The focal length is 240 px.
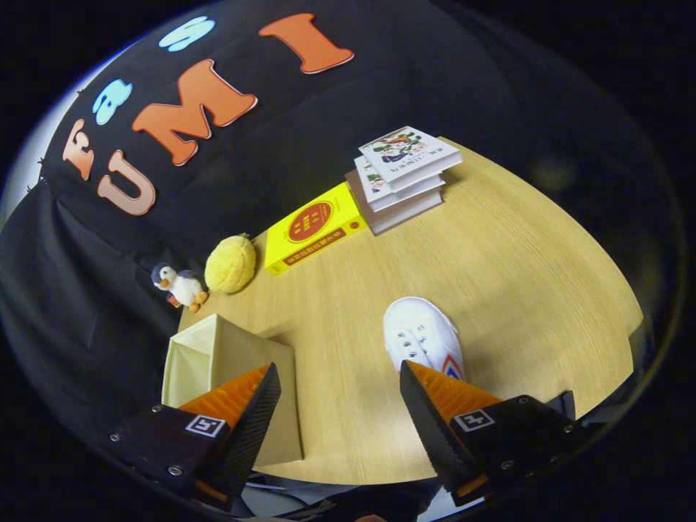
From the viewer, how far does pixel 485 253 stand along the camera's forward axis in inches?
12.74

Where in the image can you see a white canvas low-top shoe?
(422, 338)

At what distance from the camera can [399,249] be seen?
0.42 m

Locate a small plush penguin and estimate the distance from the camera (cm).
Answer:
(180, 286), 64.0 cm

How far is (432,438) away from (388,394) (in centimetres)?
21.9

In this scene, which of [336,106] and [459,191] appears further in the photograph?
[336,106]

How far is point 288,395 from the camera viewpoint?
0.30 m

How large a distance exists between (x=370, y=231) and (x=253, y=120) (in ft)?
1.68

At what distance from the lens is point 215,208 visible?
746mm

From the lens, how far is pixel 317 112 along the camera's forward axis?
1.811ft

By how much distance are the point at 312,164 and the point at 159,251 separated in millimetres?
816

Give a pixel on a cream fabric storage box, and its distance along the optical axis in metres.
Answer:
(212, 354), 0.241 metres

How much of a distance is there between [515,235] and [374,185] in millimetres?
294

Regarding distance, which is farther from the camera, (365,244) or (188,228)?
(188,228)

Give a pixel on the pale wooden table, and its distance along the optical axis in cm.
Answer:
(517, 275), 27.4 cm

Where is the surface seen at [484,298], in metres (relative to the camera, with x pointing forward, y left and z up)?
(0.283, -0.187, -0.056)

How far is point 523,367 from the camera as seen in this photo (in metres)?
0.20

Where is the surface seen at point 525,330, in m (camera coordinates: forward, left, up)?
(0.223, -0.223, -0.096)

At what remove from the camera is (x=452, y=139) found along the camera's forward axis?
0.63 m

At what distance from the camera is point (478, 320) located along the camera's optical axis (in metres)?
0.27

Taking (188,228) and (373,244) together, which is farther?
(188,228)

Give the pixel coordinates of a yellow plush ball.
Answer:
(230, 264)

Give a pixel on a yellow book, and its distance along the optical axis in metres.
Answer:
(314, 226), 0.532 metres
